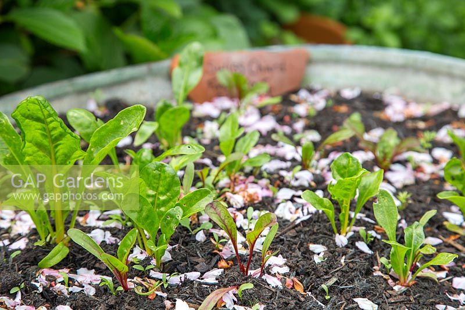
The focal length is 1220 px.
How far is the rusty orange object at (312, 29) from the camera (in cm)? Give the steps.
Opposite edges: (283, 25), (346, 33)
Physical size ≈ 15.8 cm
Apparent size = √((346 − 283)² + (33 − 25)²) = 64 px
Depth = focal length × physical size ÷ apparent size = 1220 × 15.8 ÷ 64 = 301.2 cm
